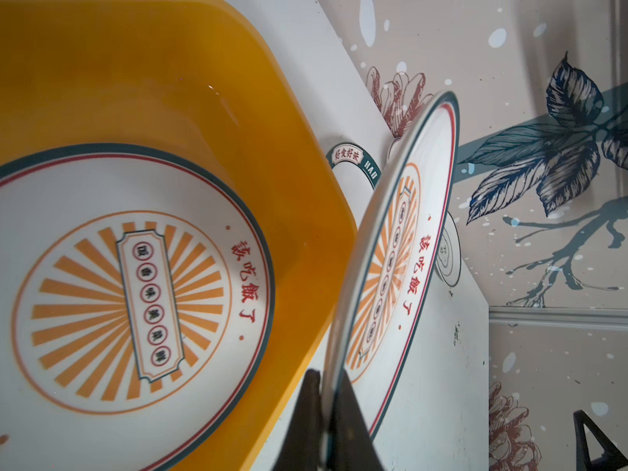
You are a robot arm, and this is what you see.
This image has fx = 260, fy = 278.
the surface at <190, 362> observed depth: 0.184 metres
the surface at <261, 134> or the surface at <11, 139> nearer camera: the surface at <11, 139>
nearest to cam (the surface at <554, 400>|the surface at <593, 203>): the surface at <593, 203>
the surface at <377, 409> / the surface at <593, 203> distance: 0.661 metres
